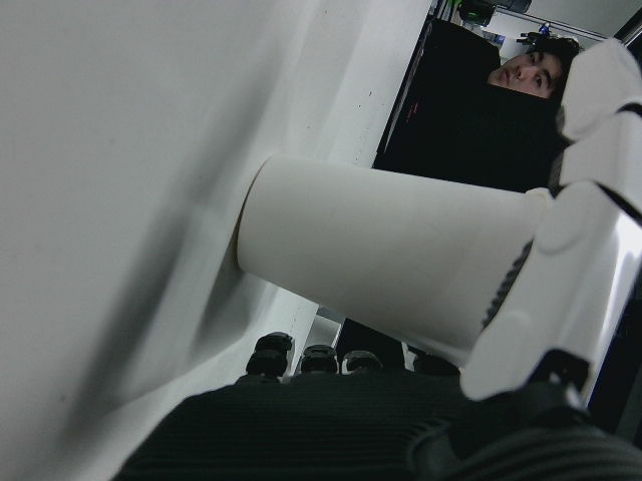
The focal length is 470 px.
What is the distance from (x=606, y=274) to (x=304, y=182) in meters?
0.116

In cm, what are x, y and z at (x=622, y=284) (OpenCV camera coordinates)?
(5.2, 0.7, 8.1)

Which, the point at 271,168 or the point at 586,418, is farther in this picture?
the point at 271,168

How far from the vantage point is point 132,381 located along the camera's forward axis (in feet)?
0.466

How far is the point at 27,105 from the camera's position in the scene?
7.2 centimetres

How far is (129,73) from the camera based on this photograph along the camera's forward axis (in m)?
0.092

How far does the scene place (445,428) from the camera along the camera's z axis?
3.23 inches

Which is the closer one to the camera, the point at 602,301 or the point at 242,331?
the point at 602,301

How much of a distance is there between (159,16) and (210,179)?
0.057 metres

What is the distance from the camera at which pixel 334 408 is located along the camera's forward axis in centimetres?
9.1

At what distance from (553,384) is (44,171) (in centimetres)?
9.2

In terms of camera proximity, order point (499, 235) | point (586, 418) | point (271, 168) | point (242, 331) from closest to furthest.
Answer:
point (586, 418) → point (499, 235) → point (271, 168) → point (242, 331)

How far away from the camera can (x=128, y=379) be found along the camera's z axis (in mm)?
139

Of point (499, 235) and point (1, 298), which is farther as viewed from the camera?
point (499, 235)

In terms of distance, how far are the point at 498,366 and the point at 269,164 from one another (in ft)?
0.422

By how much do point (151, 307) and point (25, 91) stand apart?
0.258 feet

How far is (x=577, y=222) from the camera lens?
0.270 ft

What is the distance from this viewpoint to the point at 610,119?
3.77 inches

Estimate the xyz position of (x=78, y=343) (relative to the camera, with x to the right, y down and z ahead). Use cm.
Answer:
(-5.7, 2.3, 10.8)

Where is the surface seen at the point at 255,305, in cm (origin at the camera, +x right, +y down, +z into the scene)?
(-3.6, 3.3, 25.4)

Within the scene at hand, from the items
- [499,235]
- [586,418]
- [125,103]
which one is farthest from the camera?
[499,235]

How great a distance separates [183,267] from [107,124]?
0.065 meters

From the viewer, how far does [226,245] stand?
0.177 m
